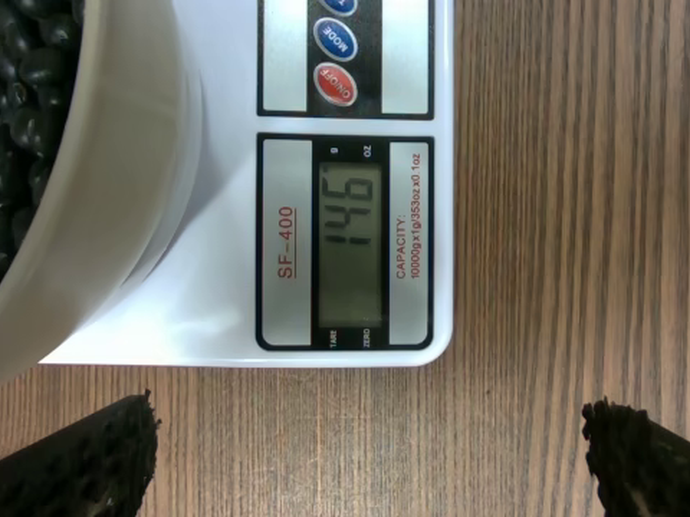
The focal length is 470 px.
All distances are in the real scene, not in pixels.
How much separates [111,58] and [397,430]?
140mm

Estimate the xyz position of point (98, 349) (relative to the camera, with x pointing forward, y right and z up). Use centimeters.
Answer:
(15.4, -7.8, -2.9)

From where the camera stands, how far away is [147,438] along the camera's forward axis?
97mm

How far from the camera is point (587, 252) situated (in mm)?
158

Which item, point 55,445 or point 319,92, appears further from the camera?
point 319,92

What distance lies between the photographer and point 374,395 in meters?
0.167

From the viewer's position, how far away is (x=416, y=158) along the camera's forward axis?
0.148 metres

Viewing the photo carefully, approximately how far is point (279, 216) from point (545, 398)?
11.1cm

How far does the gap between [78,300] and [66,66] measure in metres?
0.055

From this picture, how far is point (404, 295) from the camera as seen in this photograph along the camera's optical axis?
0.485 ft

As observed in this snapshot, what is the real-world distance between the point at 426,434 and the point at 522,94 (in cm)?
12.6

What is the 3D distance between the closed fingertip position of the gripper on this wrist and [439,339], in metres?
0.058

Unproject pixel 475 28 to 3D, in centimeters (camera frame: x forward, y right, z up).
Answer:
(16.1, 4.6, 8.2)

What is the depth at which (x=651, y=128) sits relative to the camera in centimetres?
15.5

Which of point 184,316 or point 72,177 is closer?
point 72,177

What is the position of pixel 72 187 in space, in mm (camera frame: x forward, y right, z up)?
(79, -44, 12)

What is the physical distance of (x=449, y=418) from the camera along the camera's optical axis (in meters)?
0.164

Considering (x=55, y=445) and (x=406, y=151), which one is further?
(x=406, y=151)

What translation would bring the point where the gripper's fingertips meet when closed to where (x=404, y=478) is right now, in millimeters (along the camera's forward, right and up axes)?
(71, 14, -45)

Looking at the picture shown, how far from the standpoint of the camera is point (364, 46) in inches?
5.85

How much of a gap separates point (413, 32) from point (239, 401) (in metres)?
0.140

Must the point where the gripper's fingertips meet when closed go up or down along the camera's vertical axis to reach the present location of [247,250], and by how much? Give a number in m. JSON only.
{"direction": "up", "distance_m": 0.036}

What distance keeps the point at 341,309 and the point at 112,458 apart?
0.077 metres

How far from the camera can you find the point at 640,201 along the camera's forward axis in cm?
15.5

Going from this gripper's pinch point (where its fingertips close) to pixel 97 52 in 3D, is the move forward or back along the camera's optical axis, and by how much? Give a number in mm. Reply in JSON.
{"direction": "back", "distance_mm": 20}
